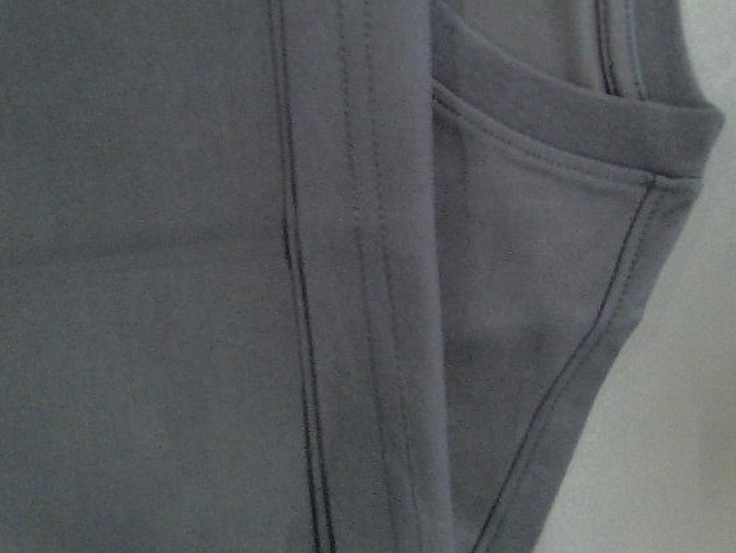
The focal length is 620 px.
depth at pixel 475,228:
16.1 centimetres
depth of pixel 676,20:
16.2 centimetres
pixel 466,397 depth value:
16.5 centimetres
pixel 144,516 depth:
15.5 centimetres
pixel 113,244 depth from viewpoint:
15.1 centimetres
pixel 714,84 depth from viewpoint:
16.8 centimetres
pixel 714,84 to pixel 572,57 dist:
4.3 centimetres
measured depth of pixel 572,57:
16.0 centimetres
